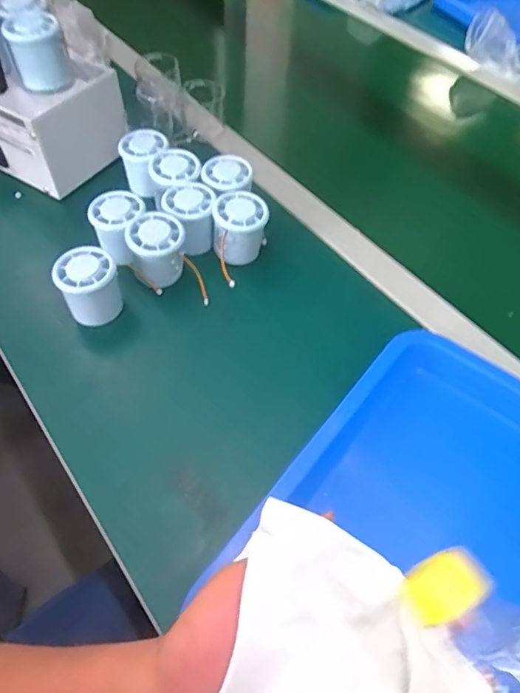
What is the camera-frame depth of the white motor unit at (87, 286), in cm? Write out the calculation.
Edges: (87, 246), (87, 327)
True span parallel to the image plane ~ 7.9 cm
Span in the image = 327 - 246 = 81 px
Focal length ~ 520 px
Depth = focal length * true span / span in the image = 520 * 7.9 / 81 = 50.7 cm
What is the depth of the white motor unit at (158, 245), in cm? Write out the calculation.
Edges: (156, 211), (156, 288)
True span parallel to the image plane ~ 7.9 cm
Span in the image = 288 - 211 = 77 px
Depth = focal length * true span / span in the image = 520 * 7.9 / 77 = 53.4 cm
